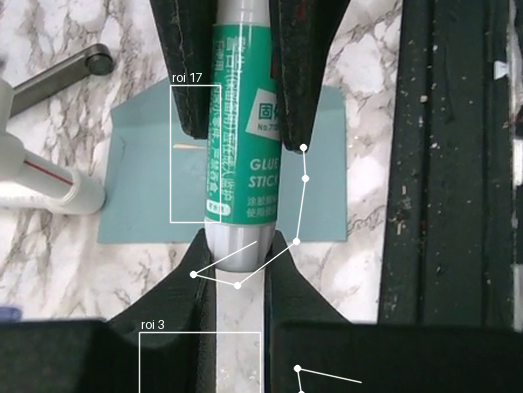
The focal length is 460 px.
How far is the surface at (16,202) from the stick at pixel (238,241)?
0.370 m.
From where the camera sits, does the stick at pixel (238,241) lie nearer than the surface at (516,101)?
Yes.
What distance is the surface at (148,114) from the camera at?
0.434 m.
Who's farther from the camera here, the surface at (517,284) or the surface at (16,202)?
The surface at (16,202).
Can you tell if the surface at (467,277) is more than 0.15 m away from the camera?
Yes.
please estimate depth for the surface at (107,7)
0.486 m.
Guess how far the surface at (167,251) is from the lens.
0.392 m.
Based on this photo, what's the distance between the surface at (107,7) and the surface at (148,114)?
0.147 m.
